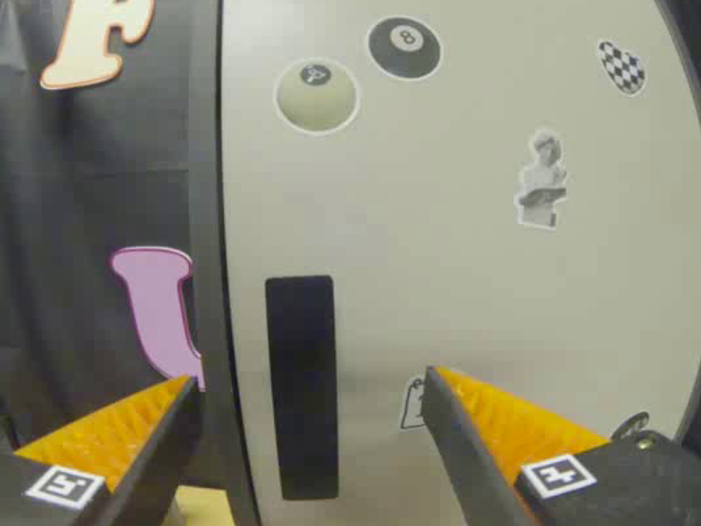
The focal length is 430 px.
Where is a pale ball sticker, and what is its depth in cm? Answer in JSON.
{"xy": [317, 96], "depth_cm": 17.7}
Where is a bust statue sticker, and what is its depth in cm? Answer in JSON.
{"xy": [543, 177], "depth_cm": 17.9}
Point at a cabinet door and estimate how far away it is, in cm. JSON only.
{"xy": [460, 245], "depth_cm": 17.3}
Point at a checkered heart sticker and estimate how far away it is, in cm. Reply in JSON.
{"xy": [621, 68], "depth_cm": 18.7}
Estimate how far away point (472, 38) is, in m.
0.184
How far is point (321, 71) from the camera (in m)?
0.178
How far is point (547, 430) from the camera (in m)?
0.089
